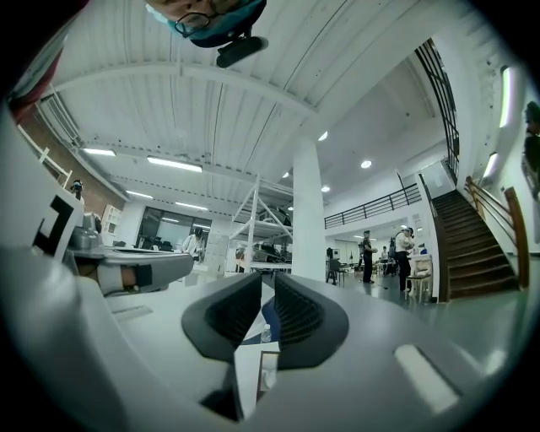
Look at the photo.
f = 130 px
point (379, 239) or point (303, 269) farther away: point (379, 239)
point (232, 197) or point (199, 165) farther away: point (232, 197)
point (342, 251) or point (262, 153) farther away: point (342, 251)
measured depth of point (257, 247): 1.62 m
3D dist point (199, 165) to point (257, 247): 1.81 m
